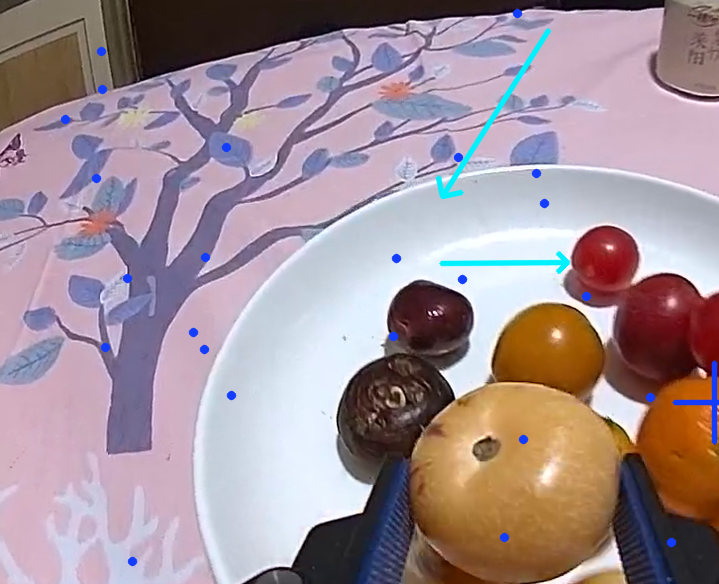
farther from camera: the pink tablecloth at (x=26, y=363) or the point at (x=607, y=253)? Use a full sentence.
Of the pink tablecloth at (x=26, y=363) and the point at (x=607, y=253), the one sitting further away is the pink tablecloth at (x=26, y=363).
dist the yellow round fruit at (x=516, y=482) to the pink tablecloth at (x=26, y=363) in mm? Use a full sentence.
The yellow round fruit at (x=516, y=482) and the pink tablecloth at (x=26, y=363) are 272 millimetres apart.
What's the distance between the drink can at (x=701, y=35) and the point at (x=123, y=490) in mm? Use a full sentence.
The drink can at (x=701, y=35) and the point at (x=123, y=490) sit about 448 millimetres from each other.
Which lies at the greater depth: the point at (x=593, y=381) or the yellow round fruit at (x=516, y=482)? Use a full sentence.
Given the point at (x=593, y=381) and the yellow round fruit at (x=516, y=482), the farther one from the lens is the point at (x=593, y=381).
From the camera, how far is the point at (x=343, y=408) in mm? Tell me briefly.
The depth of the point at (x=343, y=408) is 201 millimetres.
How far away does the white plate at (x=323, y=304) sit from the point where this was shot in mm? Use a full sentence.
In camera coordinates, the white plate at (x=323, y=304) has a depth of 249 millimetres.
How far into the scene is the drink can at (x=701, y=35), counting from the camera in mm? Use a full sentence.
The estimated depth of the drink can at (x=701, y=35) from the camera is 360 millimetres.
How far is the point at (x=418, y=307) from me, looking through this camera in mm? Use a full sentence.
From where the picture was taken, the point at (x=418, y=307) is about 225 millimetres away.
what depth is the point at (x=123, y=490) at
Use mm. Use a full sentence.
The camera sees the point at (x=123, y=490) at a depth of 221 millimetres.
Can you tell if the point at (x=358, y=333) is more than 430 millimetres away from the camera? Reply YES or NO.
NO
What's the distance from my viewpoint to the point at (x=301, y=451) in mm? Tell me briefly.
The camera depth at the point at (x=301, y=451) is 211 millimetres.
